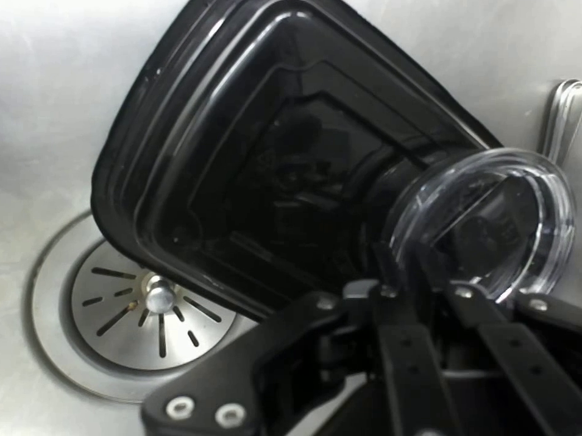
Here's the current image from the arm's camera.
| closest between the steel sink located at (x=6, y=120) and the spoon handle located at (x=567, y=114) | the steel sink |
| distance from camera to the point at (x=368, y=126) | 18.3 cm |
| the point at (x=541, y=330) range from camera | 10.9 cm |
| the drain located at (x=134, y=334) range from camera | 23.4 cm |
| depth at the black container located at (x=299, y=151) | 18.2 cm |
